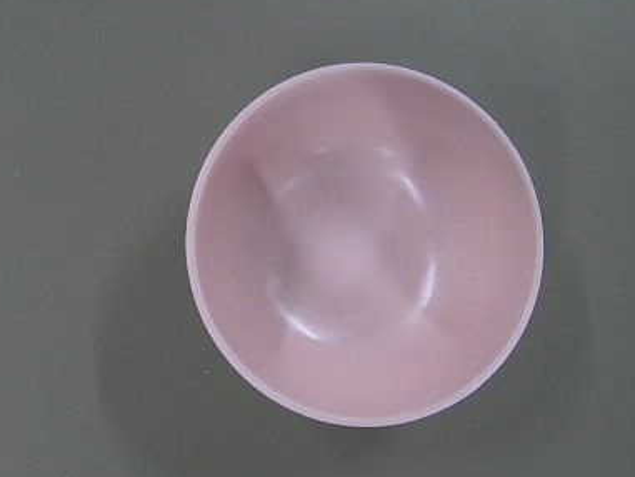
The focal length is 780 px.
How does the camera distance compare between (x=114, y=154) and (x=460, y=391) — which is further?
(x=114, y=154)

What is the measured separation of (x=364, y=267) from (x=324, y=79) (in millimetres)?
86

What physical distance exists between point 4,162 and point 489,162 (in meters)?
0.20

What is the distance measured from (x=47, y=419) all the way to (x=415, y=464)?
0.16 meters

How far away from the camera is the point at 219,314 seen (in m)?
0.28

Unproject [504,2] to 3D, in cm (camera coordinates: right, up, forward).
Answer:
(8.3, 10.6, 36.7)

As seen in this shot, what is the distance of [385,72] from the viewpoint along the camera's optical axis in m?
0.30

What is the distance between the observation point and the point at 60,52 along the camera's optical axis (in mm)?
327

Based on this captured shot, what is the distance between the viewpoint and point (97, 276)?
0.32 meters

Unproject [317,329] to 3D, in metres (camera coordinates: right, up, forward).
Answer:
(0.000, -0.039, 0.329)

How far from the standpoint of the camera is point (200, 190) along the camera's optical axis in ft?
0.91

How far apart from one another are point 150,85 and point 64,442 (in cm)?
15.6

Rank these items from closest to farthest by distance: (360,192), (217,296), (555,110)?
(217,296) < (360,192) < (555,110)

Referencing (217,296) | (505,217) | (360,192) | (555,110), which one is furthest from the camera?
(555,110)

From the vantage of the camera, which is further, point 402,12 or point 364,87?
point 402,12

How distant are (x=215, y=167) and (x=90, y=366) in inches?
4.09

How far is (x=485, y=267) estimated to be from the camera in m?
0.32

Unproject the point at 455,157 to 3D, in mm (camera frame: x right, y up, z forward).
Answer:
(55, 32, 320)

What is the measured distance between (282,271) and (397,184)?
0.06m

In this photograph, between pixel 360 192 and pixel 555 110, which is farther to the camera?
pixel 555 110

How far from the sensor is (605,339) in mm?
361

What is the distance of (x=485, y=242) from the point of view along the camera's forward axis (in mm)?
319

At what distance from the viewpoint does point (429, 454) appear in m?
0.34
